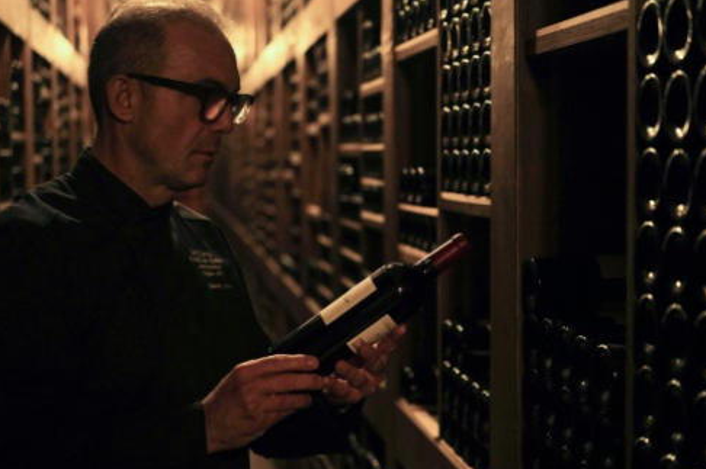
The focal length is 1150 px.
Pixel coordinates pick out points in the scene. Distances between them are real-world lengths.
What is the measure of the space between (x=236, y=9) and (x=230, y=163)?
7.46ft

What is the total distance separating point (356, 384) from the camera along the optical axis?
2.35 m

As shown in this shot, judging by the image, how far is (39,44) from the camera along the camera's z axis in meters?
7.74

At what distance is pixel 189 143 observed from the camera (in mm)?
2381

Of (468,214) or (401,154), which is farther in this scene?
(401,154)

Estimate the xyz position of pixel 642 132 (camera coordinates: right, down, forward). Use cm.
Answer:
(46, -16, 182)

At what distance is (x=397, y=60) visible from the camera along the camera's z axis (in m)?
3.99

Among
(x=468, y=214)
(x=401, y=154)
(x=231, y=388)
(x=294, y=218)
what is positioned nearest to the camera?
(x=231, y=388)

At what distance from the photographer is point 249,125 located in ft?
41.2

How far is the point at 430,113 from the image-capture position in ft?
13.5

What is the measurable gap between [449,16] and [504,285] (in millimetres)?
931

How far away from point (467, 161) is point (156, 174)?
981 mm

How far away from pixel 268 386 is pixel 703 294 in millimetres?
804

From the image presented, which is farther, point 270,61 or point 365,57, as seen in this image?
point 270,61

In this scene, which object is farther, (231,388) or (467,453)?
(467,453)

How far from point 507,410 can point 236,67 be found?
97 centimetres

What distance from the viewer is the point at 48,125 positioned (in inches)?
351

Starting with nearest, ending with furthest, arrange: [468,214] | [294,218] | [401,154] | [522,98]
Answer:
[522,98], [468,214], [401,154], [294,218]

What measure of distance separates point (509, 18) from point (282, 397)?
1021 millimetres

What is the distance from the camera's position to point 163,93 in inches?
93.0

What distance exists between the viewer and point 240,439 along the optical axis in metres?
2.13

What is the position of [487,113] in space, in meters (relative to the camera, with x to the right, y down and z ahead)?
(0.34, -0.30, 2.89)

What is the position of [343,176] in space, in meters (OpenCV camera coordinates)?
(-0.05, -0.28, 5.67)
